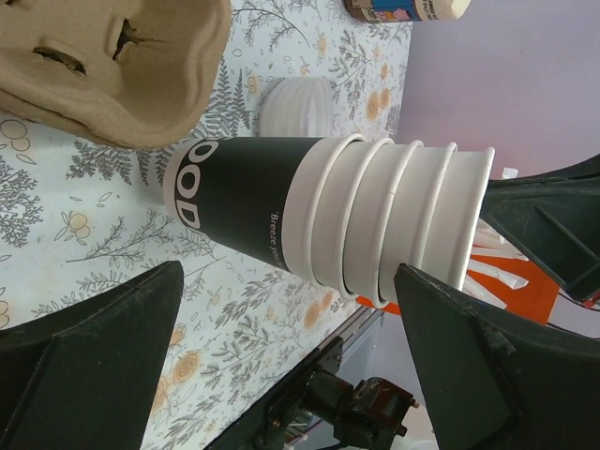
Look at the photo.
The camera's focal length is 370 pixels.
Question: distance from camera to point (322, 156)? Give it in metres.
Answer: 0.174 metres

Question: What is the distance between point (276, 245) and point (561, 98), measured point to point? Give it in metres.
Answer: 0.543 metres

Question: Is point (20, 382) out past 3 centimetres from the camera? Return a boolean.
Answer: True

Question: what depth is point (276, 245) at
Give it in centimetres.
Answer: 18.2 centimetres

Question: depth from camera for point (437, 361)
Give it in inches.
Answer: 4.3 inches

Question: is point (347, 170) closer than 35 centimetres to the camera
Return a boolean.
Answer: True

